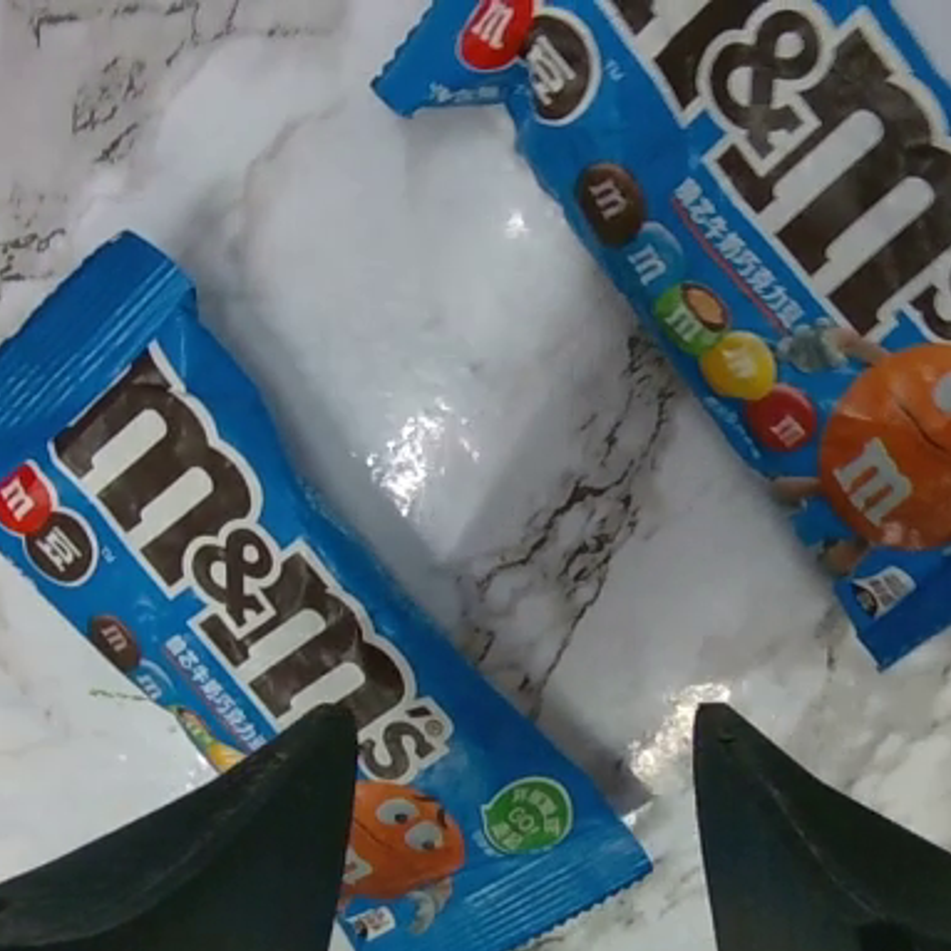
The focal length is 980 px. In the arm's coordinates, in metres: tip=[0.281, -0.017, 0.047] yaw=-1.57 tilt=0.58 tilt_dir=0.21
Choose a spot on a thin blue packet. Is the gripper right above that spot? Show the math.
Thin blue packet: pixel (110, 453)
Going straight down, the gripper lands at: (550, 655)
Gap right in the picture ≈ -0.069 m
Gap up in the picture ≈ 0.040 m
Picture right, in the arm's axes = (cos(yaw), sin(yaw)) = (cos(-1.57), sin(-1.57)) = (0.001, -1.000)
Picture up, in the arm's axes = (-sin(yaw), cos(yaw)) = (1.000, 0.001)
Move = gap right · picture right + gap up · picture up = -0.069 · (0.001, -1.000) + 0.040 · (1.000, 0.001) = (0.040, 0.069) m
Target = tip + move = (0.281, -0.017) + (0.040, 0.069) = (0.321, 0.052) m
Distance to move = √(0.040² + 0.069²) = 0.080 m
Lined up (within 0.02 m)? 0.080 ≥ 0.02, so no
